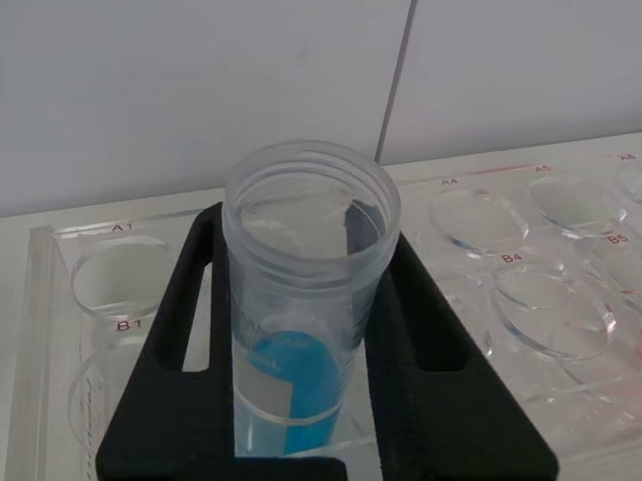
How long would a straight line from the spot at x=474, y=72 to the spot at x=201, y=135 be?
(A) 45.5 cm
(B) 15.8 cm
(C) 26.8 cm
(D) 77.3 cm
(B)
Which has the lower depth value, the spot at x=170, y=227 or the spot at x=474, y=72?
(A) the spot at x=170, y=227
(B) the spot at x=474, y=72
(A)
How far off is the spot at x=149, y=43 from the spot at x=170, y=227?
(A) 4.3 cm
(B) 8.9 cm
(B)
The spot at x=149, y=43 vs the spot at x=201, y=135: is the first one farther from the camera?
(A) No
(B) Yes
(A)
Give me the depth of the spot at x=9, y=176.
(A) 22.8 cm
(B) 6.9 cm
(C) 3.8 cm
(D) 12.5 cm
(A)
